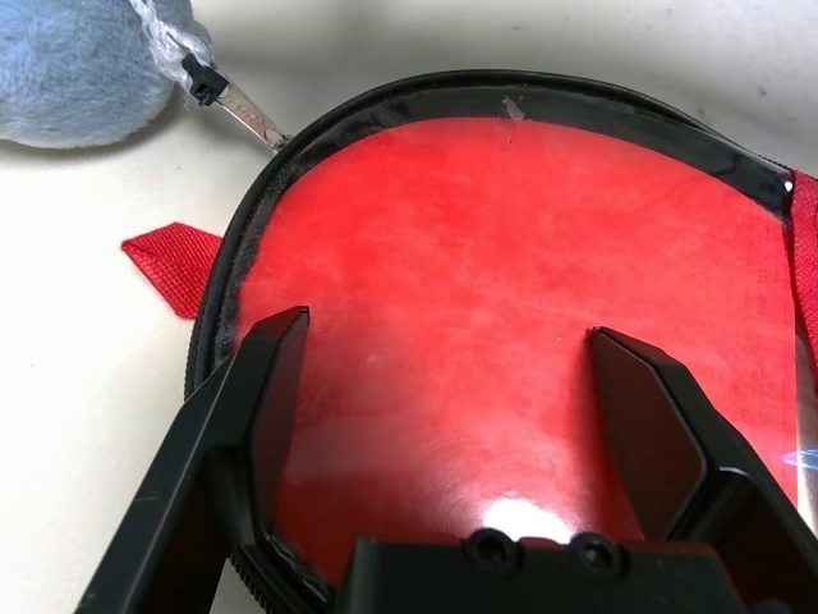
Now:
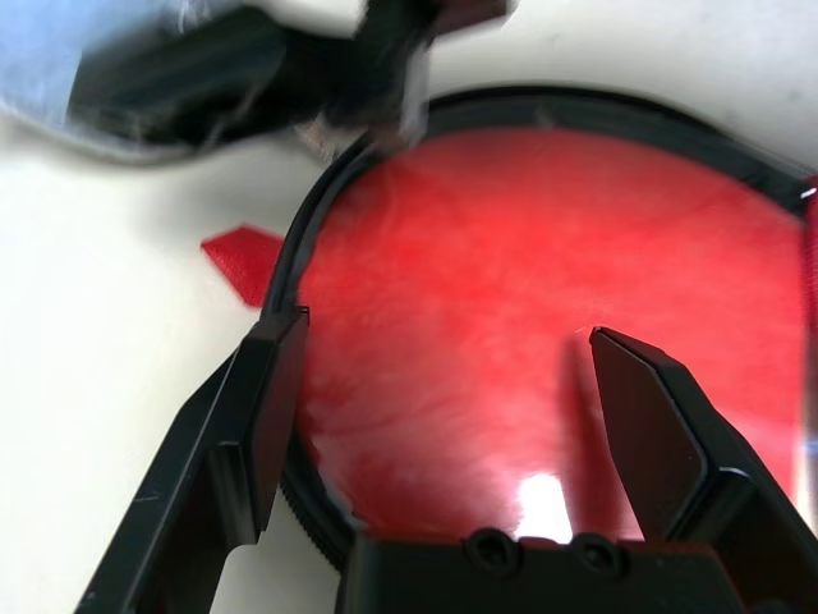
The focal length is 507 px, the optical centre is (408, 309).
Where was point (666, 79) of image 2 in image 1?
[634, 73]
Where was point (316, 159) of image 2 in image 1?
[261, 149]
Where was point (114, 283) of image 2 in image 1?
[18, 290]
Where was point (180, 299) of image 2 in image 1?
[100, 308]
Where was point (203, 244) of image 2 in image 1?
[126, 246]
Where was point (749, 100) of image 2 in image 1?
[718, 95]
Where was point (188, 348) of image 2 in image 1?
[108, 365]
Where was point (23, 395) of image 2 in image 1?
out of view
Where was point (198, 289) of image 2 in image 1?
[121, 296]
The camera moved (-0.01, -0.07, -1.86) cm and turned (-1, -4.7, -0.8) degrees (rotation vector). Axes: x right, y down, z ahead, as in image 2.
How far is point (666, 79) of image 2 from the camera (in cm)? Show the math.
Same point in image 1: (634, 73)
Lens distortion: small
With the camera's turn undone = (634, 73) rotated by (1, 4.7, 0.8) degrees = (692, 56)
Shift in x = 692 - 666 = 26 px
Pixels from centre = 692 - 408 = 284 px
Depth = (focal length * move right - pixels from centre * move ahead) / shift = (507 * (-0.01) - 284 * (-1.86)) / 26 = (-5.07 - (-528.24)) / 26 = 523.17 / 26 = 20.1 cm
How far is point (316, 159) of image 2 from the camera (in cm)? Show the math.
Same point in image 1: (261, 149)
Lens distortion: small
With the camera's turn undone = (261, 149) rotated by (1, 4.7, 0.8) degrees = (307, 141)
Shift in y = 141 - 159 = -18 px
Pixels from centre = 141 - 309 = -168 px
Depth = (focal length * move down - pixels from centre * move ahead) / shift = (507 * (-0.07) - (-168) * (-1.86)) / (-18) = (-35.49 - 312.48) / (-18) = -347.97 / (-18) = 19.3 cm
